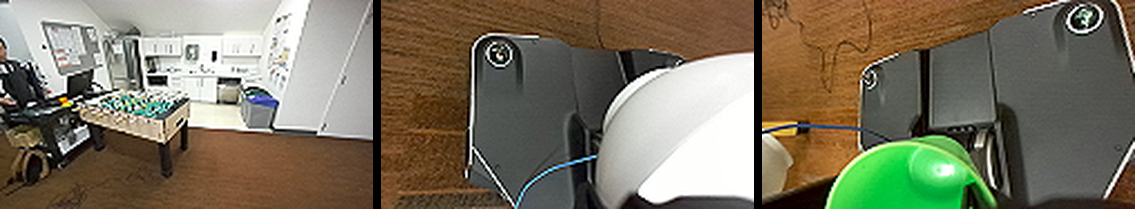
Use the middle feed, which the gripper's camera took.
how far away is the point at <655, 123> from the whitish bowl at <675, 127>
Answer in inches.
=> 0.5 in
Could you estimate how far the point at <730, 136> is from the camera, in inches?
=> 4.7 in
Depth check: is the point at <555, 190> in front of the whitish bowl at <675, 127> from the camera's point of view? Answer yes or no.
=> no
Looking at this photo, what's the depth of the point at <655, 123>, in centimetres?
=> 13.7 cm
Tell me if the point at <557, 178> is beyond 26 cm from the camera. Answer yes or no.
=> yes
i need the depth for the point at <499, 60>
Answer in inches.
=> 17.0 in
